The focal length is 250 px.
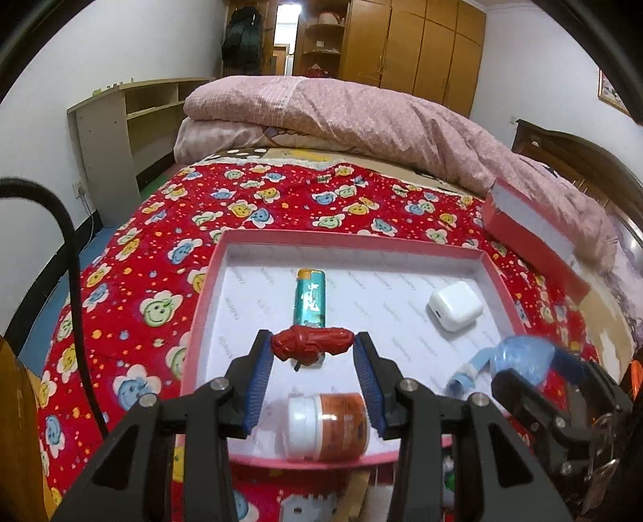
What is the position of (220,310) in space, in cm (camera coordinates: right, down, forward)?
(-7.2, 2.9, 18.6)

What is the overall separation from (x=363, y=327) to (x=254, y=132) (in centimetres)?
58.5

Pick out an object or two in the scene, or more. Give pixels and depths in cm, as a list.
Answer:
- red tray (208,305): 16.9 cm
- knobbly red toy (310,340): 11.2 cm

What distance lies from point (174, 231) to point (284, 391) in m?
0.220

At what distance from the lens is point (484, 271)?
0.232m

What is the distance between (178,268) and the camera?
0.694 ft

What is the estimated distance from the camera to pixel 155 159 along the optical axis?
1444 millimetres

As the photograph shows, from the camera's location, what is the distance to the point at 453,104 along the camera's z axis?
6.493 feet

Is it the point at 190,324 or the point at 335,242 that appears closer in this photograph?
the point at 190,324

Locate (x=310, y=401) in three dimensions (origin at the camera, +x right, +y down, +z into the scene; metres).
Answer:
(0.000, 0.067, 0.117)

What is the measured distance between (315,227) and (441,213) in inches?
10.21

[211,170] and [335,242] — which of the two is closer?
[335,242]

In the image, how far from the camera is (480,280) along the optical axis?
0.238 metres

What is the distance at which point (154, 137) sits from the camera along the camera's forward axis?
1.309 meters

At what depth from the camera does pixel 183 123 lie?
22.77 inches

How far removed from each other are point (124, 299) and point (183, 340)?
8.1cm

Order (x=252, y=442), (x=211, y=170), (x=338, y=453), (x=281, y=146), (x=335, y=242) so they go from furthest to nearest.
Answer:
(x=281, y=146) > (x=211, y=170) > (x=335, y=242) > (x=252, y=442) > (x=338, y=453)

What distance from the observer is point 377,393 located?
0.076 m
